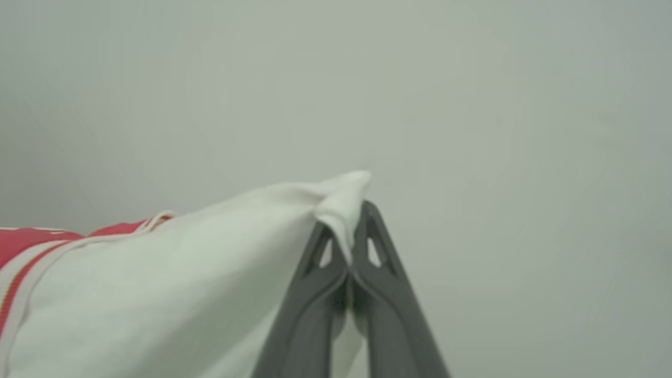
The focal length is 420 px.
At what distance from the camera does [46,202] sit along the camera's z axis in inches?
18.31

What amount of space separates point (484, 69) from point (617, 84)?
0.11 meters

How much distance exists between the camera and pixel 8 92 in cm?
43.1

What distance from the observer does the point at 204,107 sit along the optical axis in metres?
0.43

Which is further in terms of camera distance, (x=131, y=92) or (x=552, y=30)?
(x=131, y=92)

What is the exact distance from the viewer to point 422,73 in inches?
14.97

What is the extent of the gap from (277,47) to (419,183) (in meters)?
0.19

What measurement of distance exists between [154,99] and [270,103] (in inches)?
4.93

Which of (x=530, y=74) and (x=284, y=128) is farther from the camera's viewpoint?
(x=284, y=128)

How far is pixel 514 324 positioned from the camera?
39.0cm

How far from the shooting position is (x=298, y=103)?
1.344 ft

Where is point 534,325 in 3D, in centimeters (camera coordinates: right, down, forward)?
(18.7, 12.9, 38.5)

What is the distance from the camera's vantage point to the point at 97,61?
426 millimetres

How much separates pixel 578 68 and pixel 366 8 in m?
0.19

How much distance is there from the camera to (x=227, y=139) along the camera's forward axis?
17.08 inches

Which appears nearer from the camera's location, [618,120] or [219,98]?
[618,120]

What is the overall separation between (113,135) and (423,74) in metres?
0.33

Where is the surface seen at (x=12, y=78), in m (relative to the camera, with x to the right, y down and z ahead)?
(-0.332, -0.114, 0.427)

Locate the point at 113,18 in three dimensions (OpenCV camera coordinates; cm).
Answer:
(-22.1, -17.0, 41.4)

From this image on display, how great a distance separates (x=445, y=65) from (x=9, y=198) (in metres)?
0.48

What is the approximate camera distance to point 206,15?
41.2 centimetres
